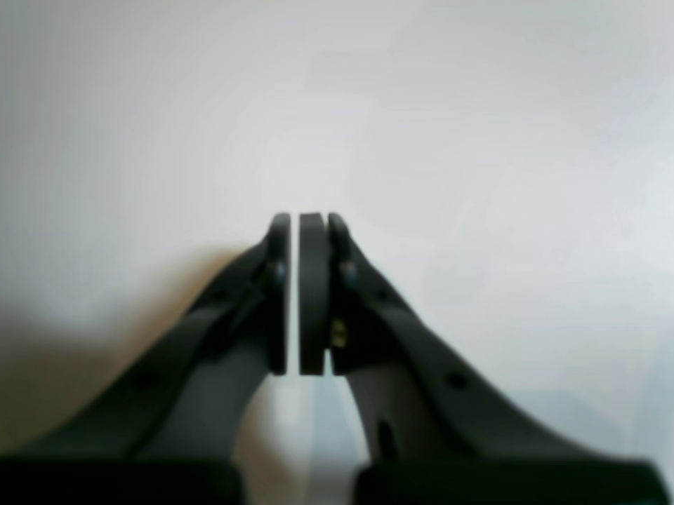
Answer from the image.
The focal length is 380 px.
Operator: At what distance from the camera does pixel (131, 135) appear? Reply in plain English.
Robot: Looks like 17.5 cm.
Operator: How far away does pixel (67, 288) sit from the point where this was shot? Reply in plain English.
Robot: Estimated at 17.6 cm.
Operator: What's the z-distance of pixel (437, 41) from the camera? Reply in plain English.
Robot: The camera is 15.2 cm from pixel (437, 41).
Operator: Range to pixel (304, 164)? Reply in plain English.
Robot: Looks like 16.0 cm.
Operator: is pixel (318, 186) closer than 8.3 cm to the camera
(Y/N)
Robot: N.
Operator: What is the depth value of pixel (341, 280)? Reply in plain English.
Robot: Around 9.2 cm.
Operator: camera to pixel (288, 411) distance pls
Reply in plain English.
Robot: About 15.5 cm.
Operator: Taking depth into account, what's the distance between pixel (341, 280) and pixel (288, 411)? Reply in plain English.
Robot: roughly 8.8 cm
